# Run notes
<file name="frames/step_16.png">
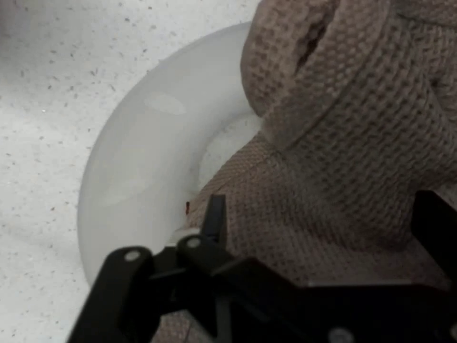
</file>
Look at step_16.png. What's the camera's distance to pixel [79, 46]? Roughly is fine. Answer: Looks like 23 centimetres.
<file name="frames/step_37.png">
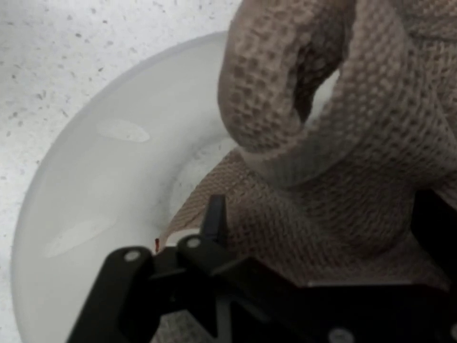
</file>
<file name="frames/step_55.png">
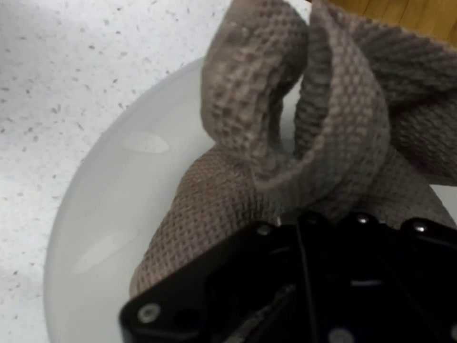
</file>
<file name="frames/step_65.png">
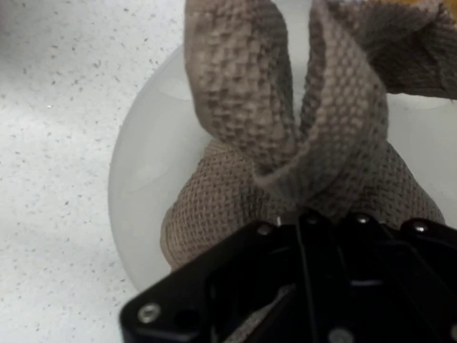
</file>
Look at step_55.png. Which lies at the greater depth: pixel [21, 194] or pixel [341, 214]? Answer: That's pixel [21, 194].
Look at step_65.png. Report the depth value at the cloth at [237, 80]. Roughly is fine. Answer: It's roughly 11 centimetres from the lens.
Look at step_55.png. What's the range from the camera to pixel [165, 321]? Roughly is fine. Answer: Its depth is about 8 centimetres.
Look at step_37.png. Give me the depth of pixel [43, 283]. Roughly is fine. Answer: Pixel [43, 283] sits about 14 centimetres away.
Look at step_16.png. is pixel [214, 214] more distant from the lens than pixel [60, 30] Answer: no
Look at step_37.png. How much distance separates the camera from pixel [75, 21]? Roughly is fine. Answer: It's about 20 centimetres away.
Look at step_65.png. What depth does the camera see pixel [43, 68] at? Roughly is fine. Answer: Looks like 23 centimetres.
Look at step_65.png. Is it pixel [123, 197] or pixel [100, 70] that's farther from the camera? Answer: It would be pixel [100, 70].
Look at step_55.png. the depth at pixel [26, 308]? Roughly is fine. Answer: That's 22 centimetres.
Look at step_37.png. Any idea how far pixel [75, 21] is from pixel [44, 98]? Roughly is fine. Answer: Looks like 5 centimetres.
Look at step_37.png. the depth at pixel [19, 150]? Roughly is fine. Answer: 21 centimetres.
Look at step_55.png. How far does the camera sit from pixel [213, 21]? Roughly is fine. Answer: About 20 centimetres.
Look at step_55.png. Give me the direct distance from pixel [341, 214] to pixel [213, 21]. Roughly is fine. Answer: The distance is about 13 centimetres.
